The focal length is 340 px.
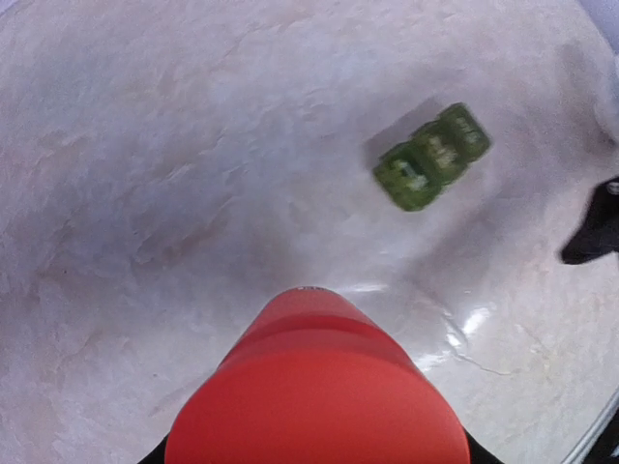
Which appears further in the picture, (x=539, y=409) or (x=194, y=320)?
(x=539, y=409)

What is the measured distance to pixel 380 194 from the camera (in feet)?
0.74

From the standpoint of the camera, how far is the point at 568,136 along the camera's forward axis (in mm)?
265

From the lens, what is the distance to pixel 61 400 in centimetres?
17.7

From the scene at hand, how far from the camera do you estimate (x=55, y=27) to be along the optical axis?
204mm

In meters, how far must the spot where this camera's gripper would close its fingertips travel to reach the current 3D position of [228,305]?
0.12

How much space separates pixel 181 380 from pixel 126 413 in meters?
0.05

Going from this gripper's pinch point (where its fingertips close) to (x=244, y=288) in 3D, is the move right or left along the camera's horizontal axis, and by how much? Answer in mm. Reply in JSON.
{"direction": "left", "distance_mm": 42}

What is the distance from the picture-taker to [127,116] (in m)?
0.21

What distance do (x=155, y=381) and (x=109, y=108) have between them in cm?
19.1

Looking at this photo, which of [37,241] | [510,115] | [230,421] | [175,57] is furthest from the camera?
[510,115]

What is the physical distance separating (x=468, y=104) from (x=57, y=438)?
41.7 cm

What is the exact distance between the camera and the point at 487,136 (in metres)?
0.22

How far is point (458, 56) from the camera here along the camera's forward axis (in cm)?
25.3

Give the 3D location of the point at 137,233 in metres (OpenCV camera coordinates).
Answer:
(-0.111, 0.001, 0.201)

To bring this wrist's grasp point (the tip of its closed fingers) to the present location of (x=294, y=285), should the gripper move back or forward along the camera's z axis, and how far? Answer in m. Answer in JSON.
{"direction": "forward", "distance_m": 0.117}

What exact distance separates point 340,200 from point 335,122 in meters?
0.06

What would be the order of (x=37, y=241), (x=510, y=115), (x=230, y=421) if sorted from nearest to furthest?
(x=230, y=421) → (x=37, y=241) → (x=510, y=115)

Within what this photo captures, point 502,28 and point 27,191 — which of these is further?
point 502,28

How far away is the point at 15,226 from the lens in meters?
0.19

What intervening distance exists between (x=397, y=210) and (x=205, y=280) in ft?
0.44

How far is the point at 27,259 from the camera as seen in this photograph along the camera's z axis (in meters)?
0.18

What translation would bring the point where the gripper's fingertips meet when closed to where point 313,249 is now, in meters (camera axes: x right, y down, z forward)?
(0.001, -0.040, 0.121)

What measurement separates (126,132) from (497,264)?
28.7 cm

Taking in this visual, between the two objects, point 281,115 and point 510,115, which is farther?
point 510,115

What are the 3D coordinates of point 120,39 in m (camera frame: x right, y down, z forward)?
(-0.151, -0.154, 0.212)

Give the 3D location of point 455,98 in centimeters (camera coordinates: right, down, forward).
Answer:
(11.7, -10.9, 24.6)
